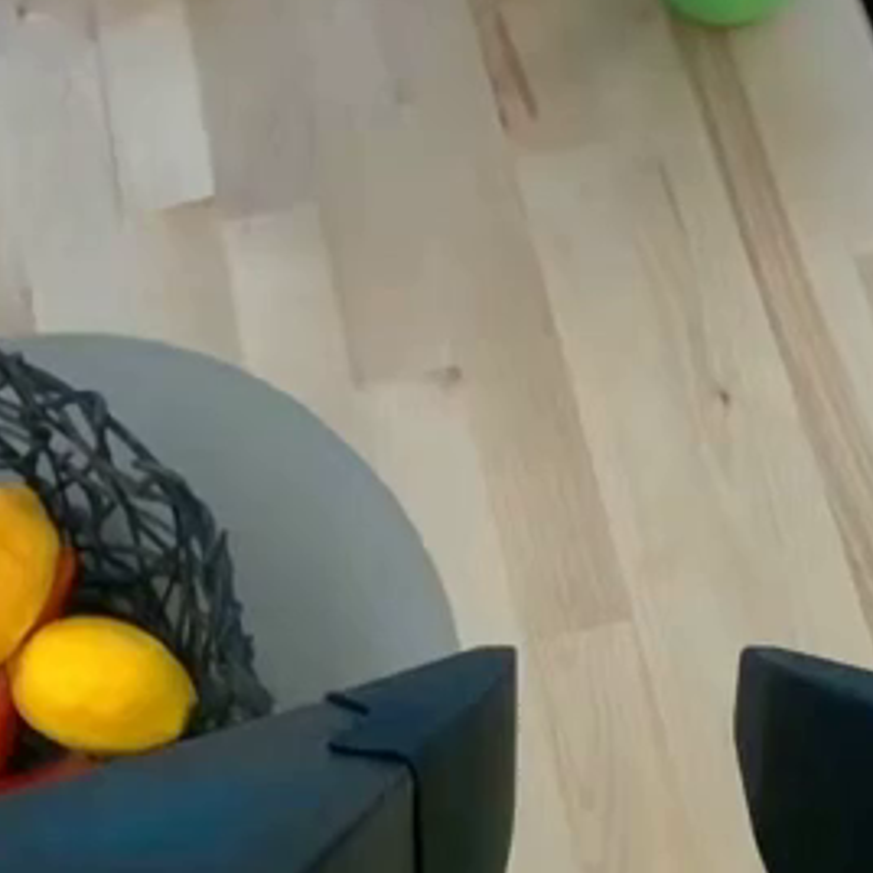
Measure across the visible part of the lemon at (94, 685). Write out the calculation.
True size ~ 6.4 cm
Opposite edges: (11, 685), (193, 685)
Size in pixels = 193 - 11 = 182 px
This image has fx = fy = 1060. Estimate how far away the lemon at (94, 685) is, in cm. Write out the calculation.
Depth = focal length * true size / size in pixels = 1060 * 6.4 / 182 = 37.3 cm
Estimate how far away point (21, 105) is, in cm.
51.6
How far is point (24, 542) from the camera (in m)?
0.387
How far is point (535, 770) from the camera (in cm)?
42.3
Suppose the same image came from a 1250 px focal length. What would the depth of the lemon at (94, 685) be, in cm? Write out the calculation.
Depth = focal length * true size / size in pixels = 1250 * 6.4 / 182 = 44.0 cm
